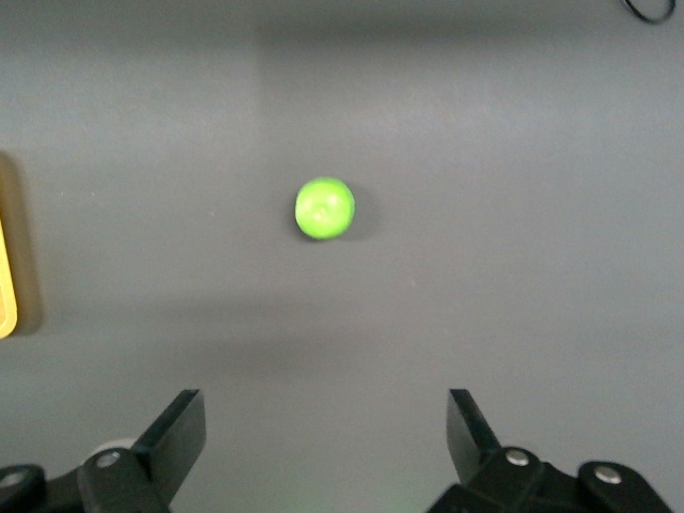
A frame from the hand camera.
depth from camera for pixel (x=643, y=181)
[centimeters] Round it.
Roughly 54 centimeters
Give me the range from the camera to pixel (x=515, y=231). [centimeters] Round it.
Roughly 56 centimeters
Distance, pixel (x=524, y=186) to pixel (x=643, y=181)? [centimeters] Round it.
Roughly 16 centimeters
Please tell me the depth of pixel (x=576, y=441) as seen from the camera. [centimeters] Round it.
Roughly 61 centimeters
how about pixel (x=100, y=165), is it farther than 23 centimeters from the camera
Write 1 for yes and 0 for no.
1
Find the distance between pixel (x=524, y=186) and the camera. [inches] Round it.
Roughly 21 inches
